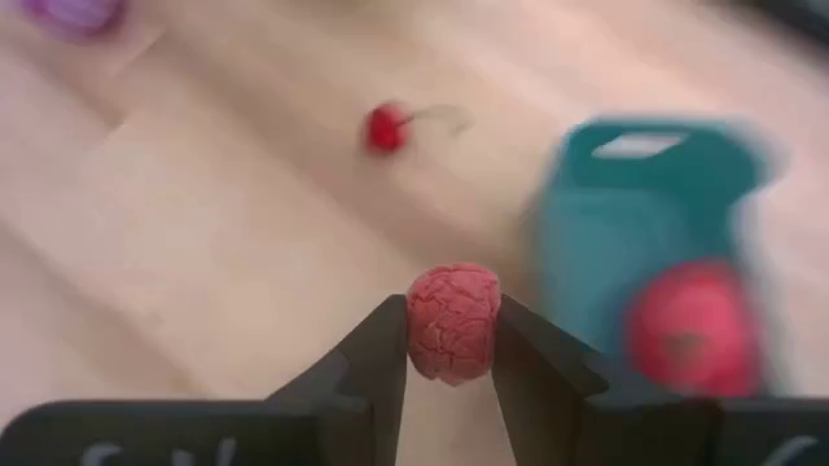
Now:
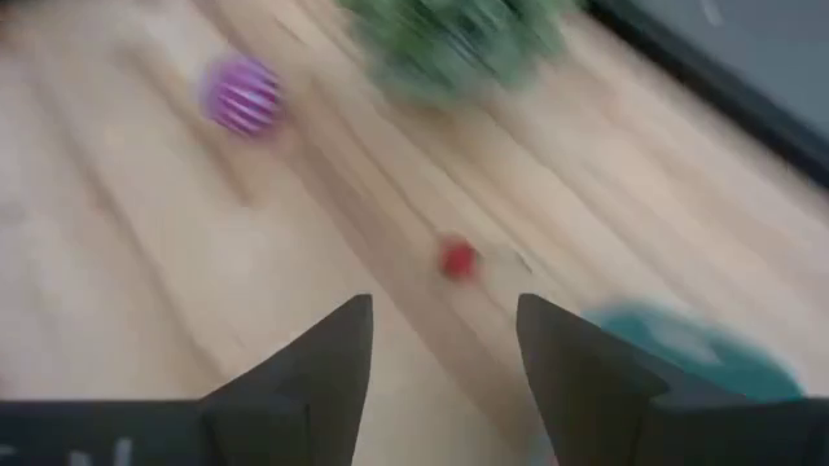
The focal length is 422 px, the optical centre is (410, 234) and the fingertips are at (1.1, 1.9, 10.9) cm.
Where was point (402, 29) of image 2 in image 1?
out of view
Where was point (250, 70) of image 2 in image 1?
out of view
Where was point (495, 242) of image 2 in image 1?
[423, 104]
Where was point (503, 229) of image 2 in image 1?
[426, 93]
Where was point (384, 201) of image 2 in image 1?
[281, 85]
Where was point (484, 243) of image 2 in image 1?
[411, 106]
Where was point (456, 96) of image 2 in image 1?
out of view
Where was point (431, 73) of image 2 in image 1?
out of view
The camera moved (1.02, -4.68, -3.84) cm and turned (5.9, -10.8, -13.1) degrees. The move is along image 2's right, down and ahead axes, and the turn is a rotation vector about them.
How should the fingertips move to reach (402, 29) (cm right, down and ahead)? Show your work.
Same point in image 1: out of view, so can't triangulate
Estimated depth ≈ 22.3 cm
Right of the camera ≈ -0.4 cm
Down from the camera ≈ -11.0 cm
Offset = (right, down, depth) - fingertips = (-0.4, -11.0, 22.3) - (1.1, 1.9, 10.9) = (-1.5, -12.9, 11.4) cm
If I closed now, would that point be between the fingertips? no
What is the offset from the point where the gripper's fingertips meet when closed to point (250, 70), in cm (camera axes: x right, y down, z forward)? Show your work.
Same point in image 1: out of view, so can't triangulate
Estimated depth ≈ 28.5 cm
Right of the camera ≈ -10.9 cm
Down from the camera ≈ -11.2 cm
Offset = (right, down, depth) - fingertips = (-10.9, -11.2, 28.5) - (1.1, 1.9, 10.9) = (-12.0, -13.1, 17.6) cm
If I closed now, would that point be between the fingertips? no
